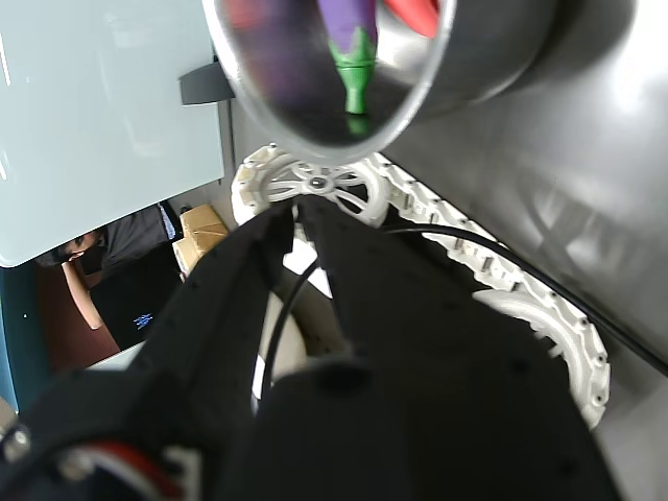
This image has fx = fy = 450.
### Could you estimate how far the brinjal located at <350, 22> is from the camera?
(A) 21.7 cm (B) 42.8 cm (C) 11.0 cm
(A) 21.7 cm

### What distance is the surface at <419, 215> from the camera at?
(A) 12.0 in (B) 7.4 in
(A) 12.0 in

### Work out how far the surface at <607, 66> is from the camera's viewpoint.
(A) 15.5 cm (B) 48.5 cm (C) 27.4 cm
(A) 15.5 cm

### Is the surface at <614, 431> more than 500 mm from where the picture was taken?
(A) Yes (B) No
(B) No

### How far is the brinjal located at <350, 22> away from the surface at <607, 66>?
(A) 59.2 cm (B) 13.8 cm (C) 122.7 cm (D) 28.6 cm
(B) 13.8 cm

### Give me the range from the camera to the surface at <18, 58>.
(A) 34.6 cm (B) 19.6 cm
(A) 34.6 cm

